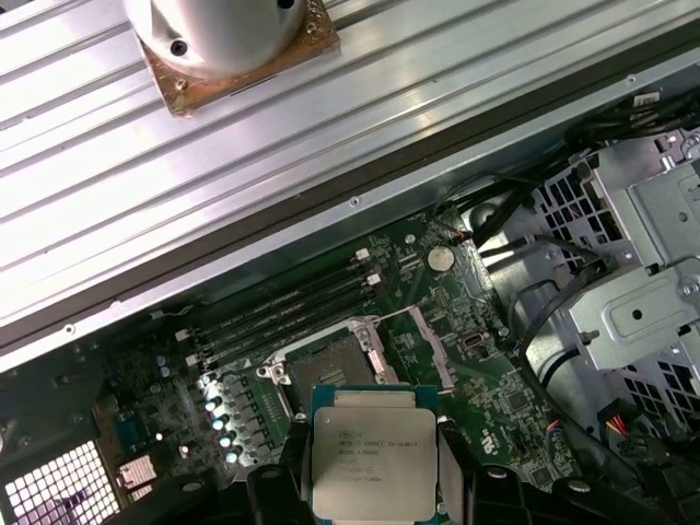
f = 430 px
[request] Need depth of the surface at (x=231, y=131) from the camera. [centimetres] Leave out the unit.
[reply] 36.8
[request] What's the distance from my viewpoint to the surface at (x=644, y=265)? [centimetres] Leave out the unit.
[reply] 25.5
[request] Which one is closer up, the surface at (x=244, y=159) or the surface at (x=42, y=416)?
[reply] surface at (x=42, y=416)
